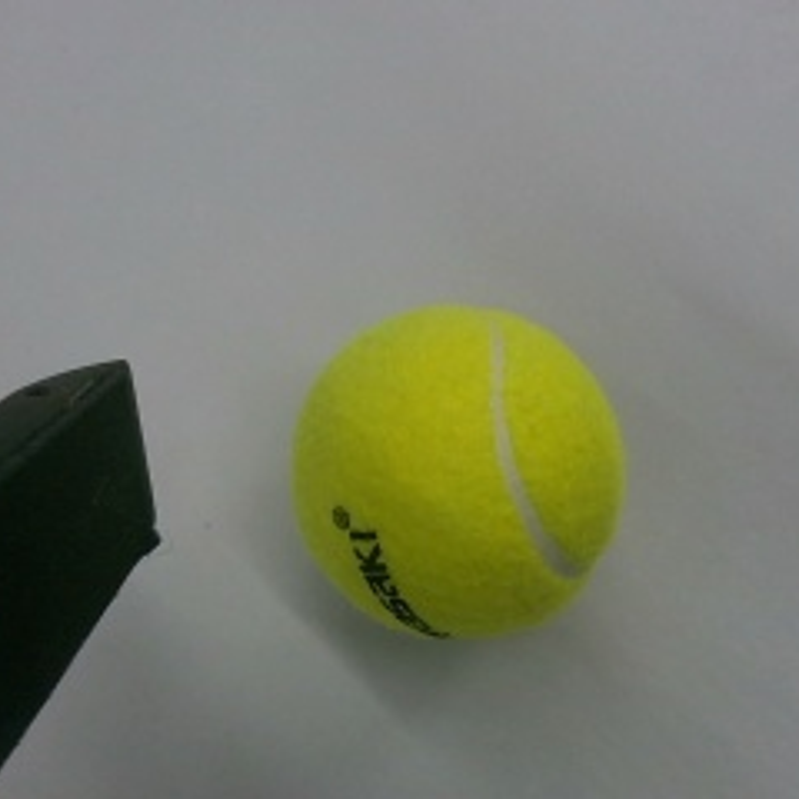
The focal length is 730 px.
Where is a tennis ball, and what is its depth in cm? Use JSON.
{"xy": [461, 467], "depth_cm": 11.9}
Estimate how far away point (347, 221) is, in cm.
21.2
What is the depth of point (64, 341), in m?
0.19
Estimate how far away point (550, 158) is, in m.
0.23
